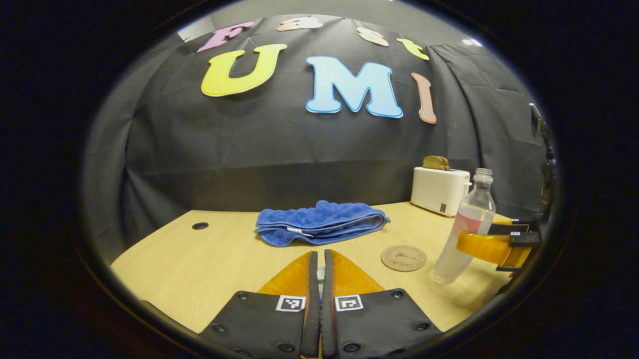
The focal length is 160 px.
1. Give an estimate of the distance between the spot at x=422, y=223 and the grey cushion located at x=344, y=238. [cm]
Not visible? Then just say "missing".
missing
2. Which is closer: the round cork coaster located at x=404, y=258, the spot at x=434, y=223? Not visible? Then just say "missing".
round cork coaster located at x=404, y=258
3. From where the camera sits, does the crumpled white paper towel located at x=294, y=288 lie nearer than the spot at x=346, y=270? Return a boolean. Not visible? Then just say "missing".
missing
